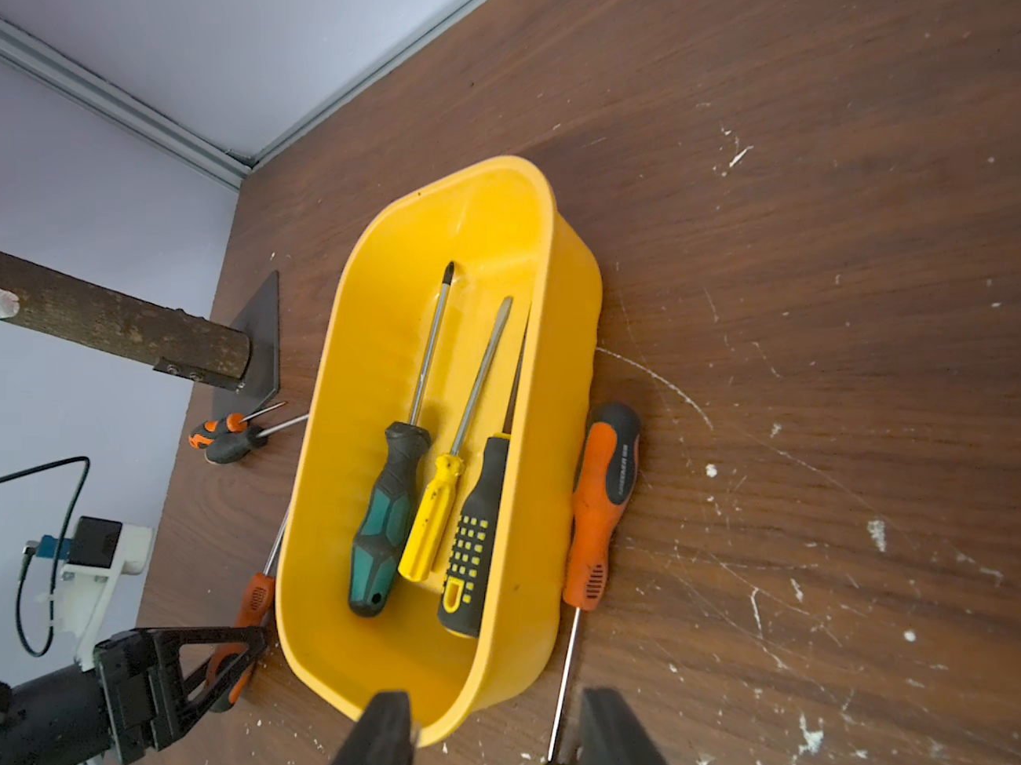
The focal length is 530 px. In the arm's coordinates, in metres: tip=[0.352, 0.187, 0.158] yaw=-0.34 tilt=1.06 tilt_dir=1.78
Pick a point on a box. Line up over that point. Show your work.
Box: pixel (579, 300)
Spot straight below the gripper: (742, 686)
Offset right in the image ≈ -0.034 m
Offset up in the image ≈ 0.152 m
Image right, in the arm's axes = (cos(yaw), sin(yaw)) = (cos(-0.34), sin(-0.34)) = (0.943, -0.333)
Image up, in the arm's axes = (-sin(yaw), cos(yaw)) = (0.333, 0.943)
Move = offset right × image right + offset up × image up = -0.034 × (0.943, -0.333) + 0.152 × (0.333, 0.943) = (0.019, 0.155) m
Target = tip + move = (0.352, 0.187) + (0.019, 0.155) = (0.371, 0.342) m
Distance to move = √(0.019² + 0.155²) = 0.156 m
Lined up to begin with (within 0.02 m)? 0.156 ≥ 0.02, so no
